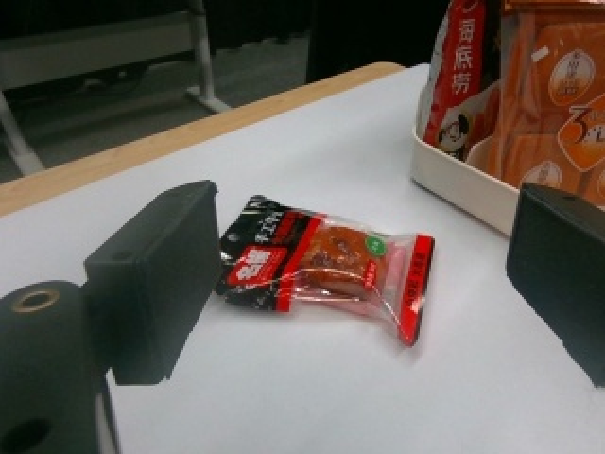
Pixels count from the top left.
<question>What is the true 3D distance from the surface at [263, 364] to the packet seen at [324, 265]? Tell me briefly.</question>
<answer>It comes to 0.074 metres.</answer>
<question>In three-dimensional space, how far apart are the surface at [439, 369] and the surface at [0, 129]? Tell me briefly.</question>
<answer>It's about 1.980 metres.</answer>
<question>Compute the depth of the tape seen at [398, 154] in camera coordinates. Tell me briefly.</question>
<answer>No tape in view, so I can't say.</answer>
